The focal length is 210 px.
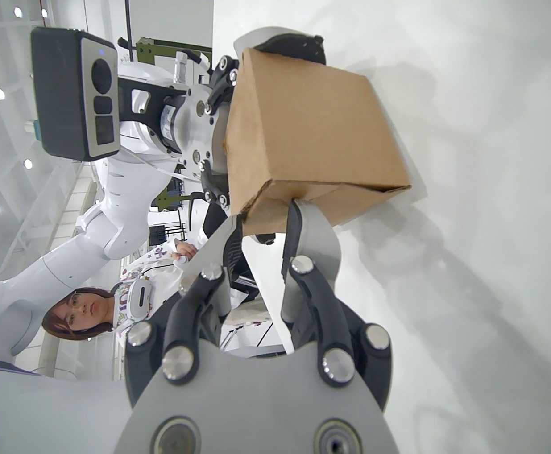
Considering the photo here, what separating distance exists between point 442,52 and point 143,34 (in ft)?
5.09

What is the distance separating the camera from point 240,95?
0.378ft

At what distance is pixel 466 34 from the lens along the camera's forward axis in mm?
81

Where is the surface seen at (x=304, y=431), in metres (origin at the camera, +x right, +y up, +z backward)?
(0.007, -0.049, -0.051)

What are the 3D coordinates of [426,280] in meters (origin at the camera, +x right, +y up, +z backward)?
(0.088, -0.031, -0.124)

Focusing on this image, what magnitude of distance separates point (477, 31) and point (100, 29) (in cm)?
672.9

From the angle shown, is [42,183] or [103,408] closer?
[103,408]

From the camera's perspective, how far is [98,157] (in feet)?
0.38

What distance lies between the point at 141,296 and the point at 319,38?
3.118ft

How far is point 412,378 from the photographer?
0.464 ft

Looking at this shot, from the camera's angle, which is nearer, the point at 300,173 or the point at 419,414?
the point at 300,173

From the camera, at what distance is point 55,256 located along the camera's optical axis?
14.67 inches

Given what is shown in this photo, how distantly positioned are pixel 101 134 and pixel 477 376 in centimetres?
24.5

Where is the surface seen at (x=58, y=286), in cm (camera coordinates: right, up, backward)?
(-41.7, -11.6, -37.8)

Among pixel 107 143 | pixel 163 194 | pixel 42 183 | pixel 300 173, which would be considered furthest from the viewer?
pixel 42 183

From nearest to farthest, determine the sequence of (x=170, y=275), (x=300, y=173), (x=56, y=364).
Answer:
(x=300, y=173) → (x=170, y=275) → (x=56, y=364)

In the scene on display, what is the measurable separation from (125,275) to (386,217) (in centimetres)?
104.9

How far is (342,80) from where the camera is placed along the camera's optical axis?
4.71 inches

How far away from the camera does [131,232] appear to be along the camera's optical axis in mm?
386

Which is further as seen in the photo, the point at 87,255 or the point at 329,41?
the point at 87,255

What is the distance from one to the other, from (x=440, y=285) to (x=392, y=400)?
0.357 ft

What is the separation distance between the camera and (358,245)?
16.7 cm

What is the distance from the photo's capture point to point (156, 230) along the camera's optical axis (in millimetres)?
4589
